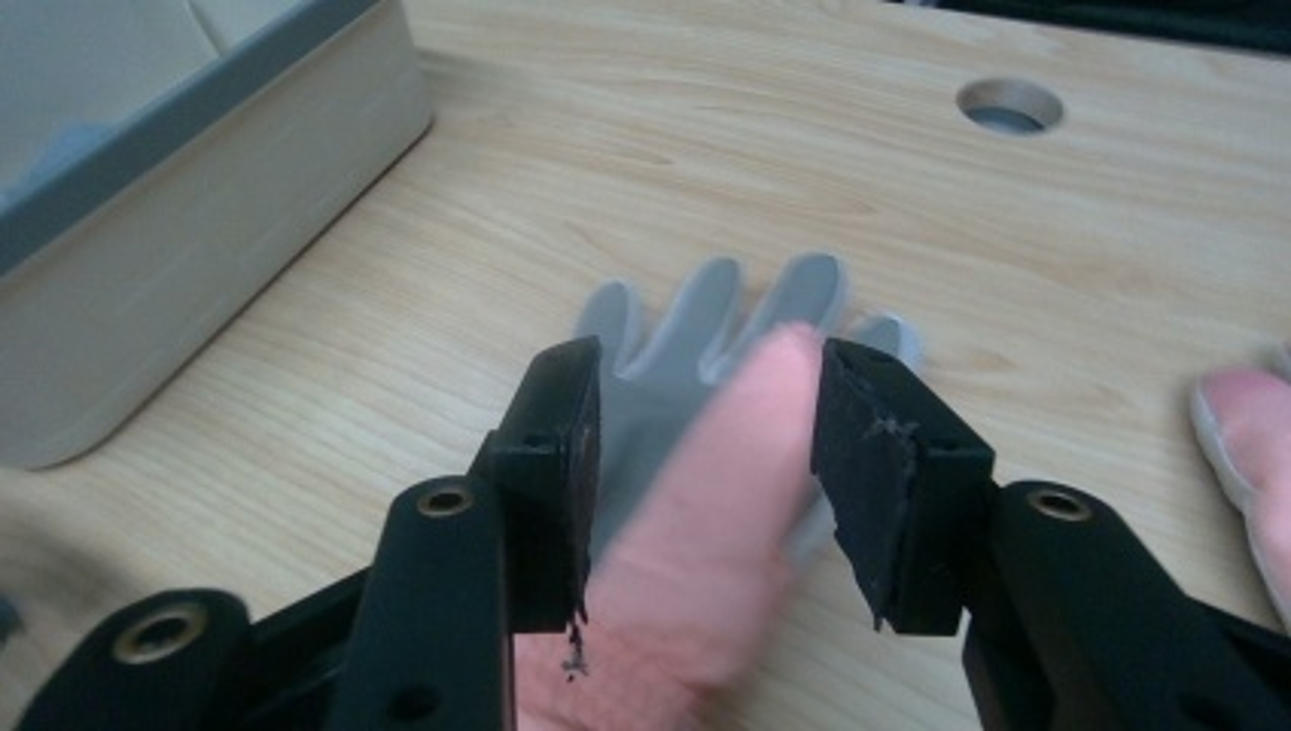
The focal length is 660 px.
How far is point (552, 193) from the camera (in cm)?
31.5
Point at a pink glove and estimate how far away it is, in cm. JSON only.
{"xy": [686, 586], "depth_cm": 15.9}
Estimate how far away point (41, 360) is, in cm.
21.5
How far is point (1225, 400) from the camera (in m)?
0.214
